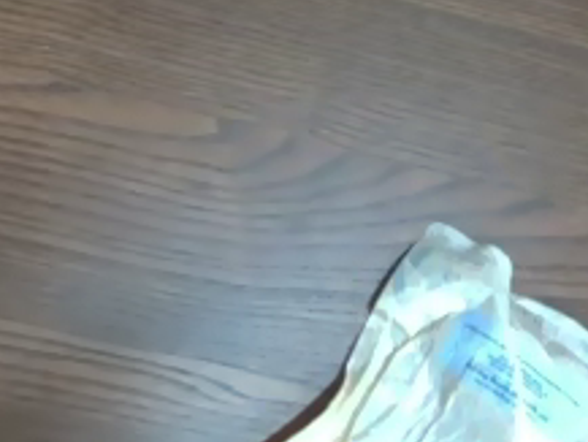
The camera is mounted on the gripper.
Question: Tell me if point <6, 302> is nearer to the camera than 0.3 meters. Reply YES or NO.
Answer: NO

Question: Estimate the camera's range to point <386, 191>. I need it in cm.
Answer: Looks like 47.0 centimeters.

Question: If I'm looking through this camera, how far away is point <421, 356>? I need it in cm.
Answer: 44.1 centimeters from the camera.

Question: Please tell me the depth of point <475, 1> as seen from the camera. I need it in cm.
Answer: About 49.9 centimeters.

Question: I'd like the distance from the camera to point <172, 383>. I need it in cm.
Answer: Depth: 42.9 centimeters.

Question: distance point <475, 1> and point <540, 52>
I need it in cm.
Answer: 4.6 centimeters or so.

